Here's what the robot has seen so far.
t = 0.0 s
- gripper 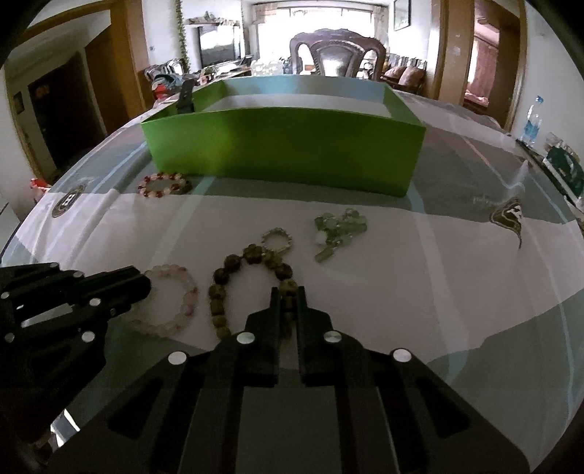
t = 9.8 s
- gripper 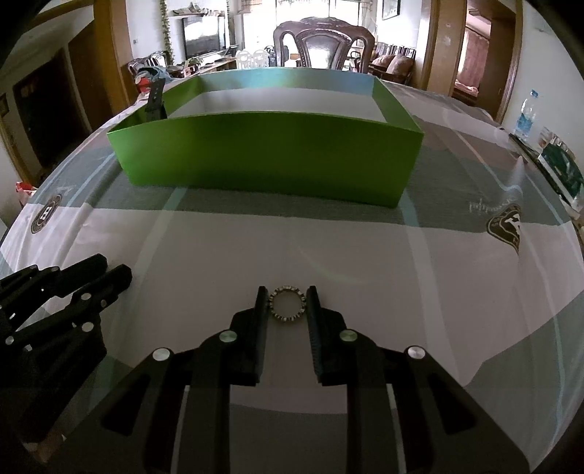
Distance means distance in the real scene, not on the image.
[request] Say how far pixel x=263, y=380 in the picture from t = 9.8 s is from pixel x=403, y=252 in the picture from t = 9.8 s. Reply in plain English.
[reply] In the real scene, pixel x=263, y=380 in the picture from t = 9.8 s and pixel x=403, y=252 in the picture from t = 9.8 s are separated by 12.7 centimeters, point to point.
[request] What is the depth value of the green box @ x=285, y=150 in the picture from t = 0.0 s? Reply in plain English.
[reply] The z-distance from the camera to the green box @ x=285, y=150 in the picture from t = 0.0 s is 18.2 centimeters.
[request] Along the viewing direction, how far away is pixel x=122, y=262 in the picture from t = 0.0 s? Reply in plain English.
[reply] Measured from the camera, pixel x=122, y=262 in the picture from t = 0.0 s is 15.1 centimeters away.
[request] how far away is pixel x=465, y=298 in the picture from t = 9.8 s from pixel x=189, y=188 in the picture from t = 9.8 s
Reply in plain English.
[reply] The real-world distance between pixel x=189, y=188 in the picture from t = 9.8 s and pixel x=465, y=298 in the picture from t = 9.8 s is approximately 25.2 centimeters.
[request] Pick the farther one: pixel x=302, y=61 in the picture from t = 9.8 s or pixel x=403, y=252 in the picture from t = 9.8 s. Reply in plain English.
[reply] Of pixel x=302, y=61 in the picture from t = 9.8 s and pixel x=403, y=252 in the picture from t = 9.8 s, the more distant from the viewpoint is pixel x=302, y=61 in the picture from t = 9.8 s.
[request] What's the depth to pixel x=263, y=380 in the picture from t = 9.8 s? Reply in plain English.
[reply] Looking through the camera, pixel x=263, y=380 in the picture from t = 9.8 s is about 10.0 centimeters away.
